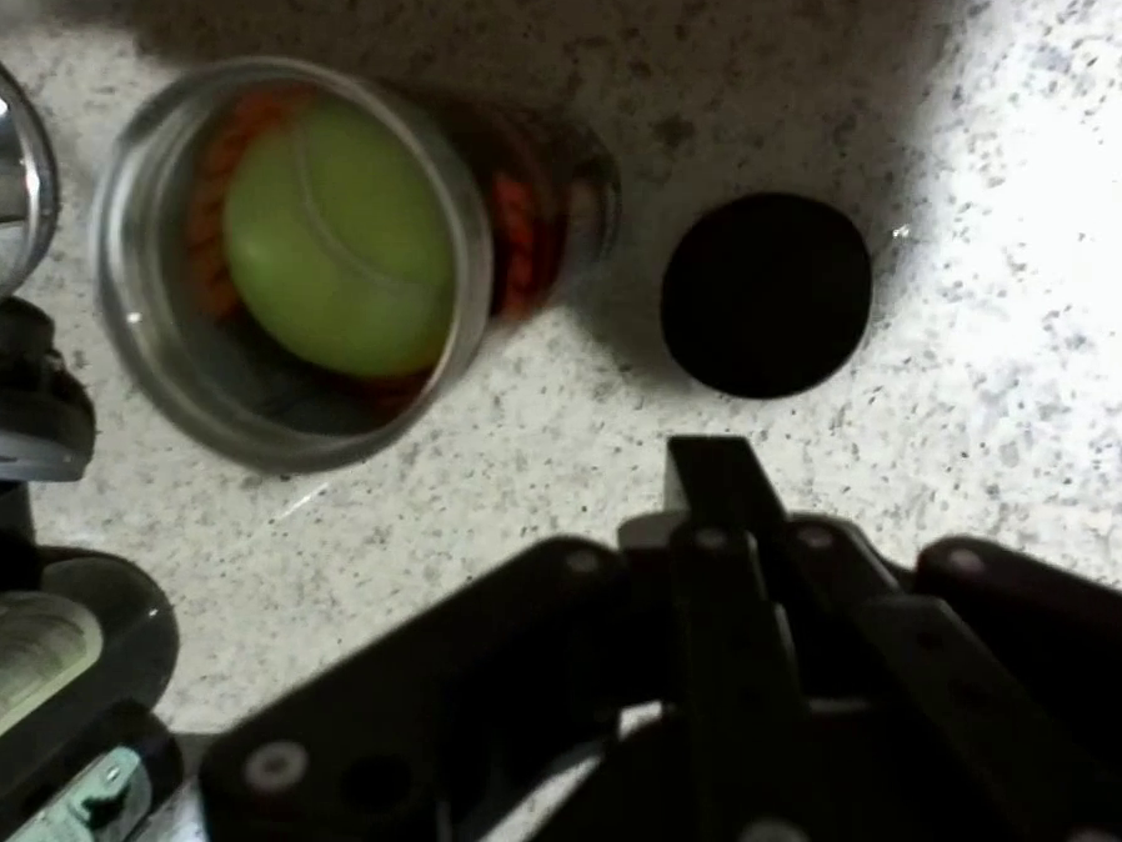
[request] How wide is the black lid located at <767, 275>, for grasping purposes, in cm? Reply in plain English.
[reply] I'd estimate 7.7 centimetres.
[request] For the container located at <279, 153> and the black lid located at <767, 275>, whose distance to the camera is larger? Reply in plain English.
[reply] The more distant is the black lid.
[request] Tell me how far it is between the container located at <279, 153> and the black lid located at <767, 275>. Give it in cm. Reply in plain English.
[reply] ~21.5 centimetres
